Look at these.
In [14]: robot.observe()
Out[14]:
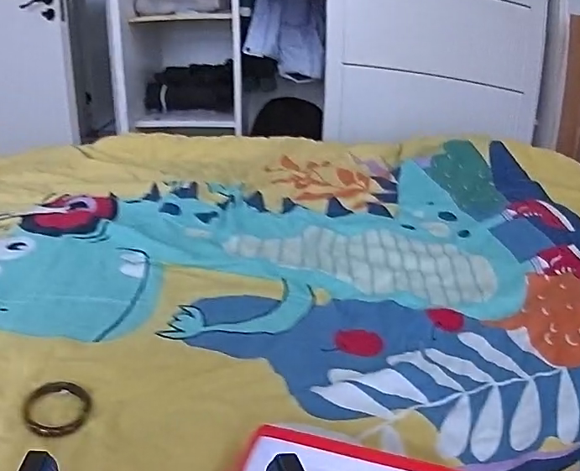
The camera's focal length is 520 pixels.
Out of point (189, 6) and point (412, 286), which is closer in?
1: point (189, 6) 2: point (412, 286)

2

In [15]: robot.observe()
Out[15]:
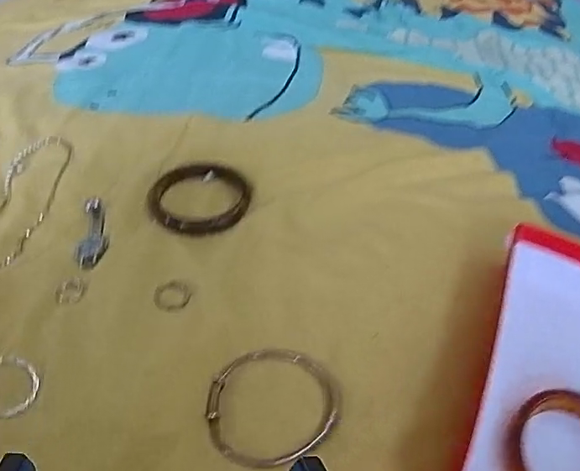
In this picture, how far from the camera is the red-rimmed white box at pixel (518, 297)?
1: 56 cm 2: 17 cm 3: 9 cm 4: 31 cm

4

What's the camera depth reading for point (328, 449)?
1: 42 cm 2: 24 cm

2

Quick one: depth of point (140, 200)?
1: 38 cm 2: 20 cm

1

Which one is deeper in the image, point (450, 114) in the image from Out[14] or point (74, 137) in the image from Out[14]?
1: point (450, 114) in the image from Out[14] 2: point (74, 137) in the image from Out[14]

2

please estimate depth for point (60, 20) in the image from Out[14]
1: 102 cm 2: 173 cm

2

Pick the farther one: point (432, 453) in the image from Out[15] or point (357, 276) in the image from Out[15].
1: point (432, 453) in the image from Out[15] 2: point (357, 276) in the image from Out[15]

2

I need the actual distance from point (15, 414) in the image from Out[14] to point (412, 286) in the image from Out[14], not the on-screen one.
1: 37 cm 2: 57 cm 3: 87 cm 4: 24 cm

2

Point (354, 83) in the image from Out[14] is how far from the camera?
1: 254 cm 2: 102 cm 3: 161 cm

3

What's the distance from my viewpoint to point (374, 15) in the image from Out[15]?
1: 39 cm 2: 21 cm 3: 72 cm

3

